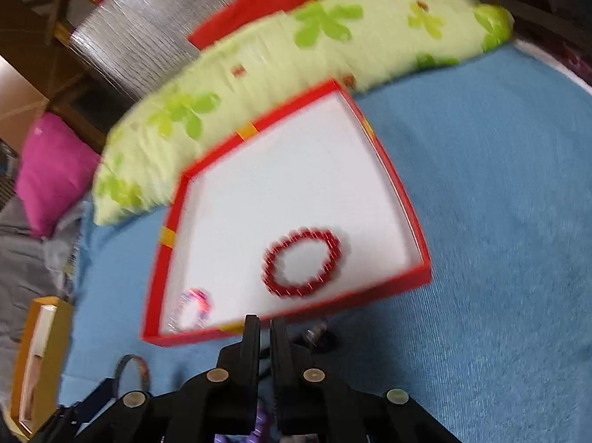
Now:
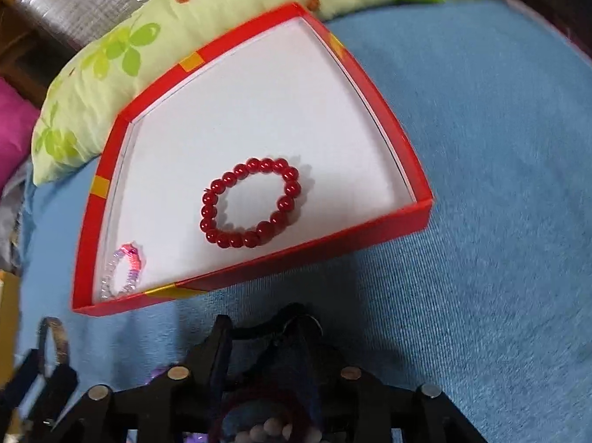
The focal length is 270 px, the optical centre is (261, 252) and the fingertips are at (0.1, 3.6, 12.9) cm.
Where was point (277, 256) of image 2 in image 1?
[321, 304]
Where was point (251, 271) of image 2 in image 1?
[302, 315]
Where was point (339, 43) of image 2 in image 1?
[369, 129]
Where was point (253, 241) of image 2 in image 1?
[305, 293]
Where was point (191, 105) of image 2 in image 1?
[250, 173]
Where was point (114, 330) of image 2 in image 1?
[179, 359]
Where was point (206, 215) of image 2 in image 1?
[268, 272]
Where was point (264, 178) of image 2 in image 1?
[313, 245]
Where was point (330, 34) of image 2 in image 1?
[363, 117]
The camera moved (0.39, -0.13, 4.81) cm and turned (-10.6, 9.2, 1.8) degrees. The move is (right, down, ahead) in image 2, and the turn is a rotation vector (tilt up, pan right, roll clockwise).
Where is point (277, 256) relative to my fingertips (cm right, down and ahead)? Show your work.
Match in image 1: (321, 304)
Lens distortion: small
Without the rotation = (321, 304) rotated by (10.6, -9.2, -1.8) degrees = (277, 252)
Parallax in y = 252 - 256 = -4 px, too small to triangulate
Depth: about 11.2 cm
Right of the camera = (x - centre x) * depth / focal length = (277 - 261) * 11.2 / 270 = 0.7 cm
Down from the camera = (y - centre y) * depth / focal length = (256 - 252) * 11.2 / 270 = 0.2 cm
From the fingertips = (right, down, depth) - fingertips = (0.7, 0.2, 11.2) - (0.1, 3.6, 12.9) = (0.6, -3.4, -1.7) cm
If I closed now, would that point be between the fingertips? no
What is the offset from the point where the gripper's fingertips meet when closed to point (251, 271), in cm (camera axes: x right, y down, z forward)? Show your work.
Match in image 1: (302, 315)
Lens distortion: small
Without the rotation = (302, 315) rotated by (10.6, -9.2, -1.8) degrees = (259, 263)
Parallax in x = 259 - 251 = 8 px, too small to triangulate
Depth: about 12.5 cm
Right of the camera = (x - centre x) * depth / focal length = (251 - 261) * 12.5 / 270 = -0.5 cm
Down from the camera = (y - centre y) * depth / focal length = (271 - 252) * 12.5 / 270 = 0.9 cm
From the fingertips = (right, down, depth) - fingertips = (-0.5, 0.9, 12.5) - (0.1, 3.6, 12.9) = (-0.6, -2.7, -0.4) cm
If I closed now, would that point be between the fingertips? no
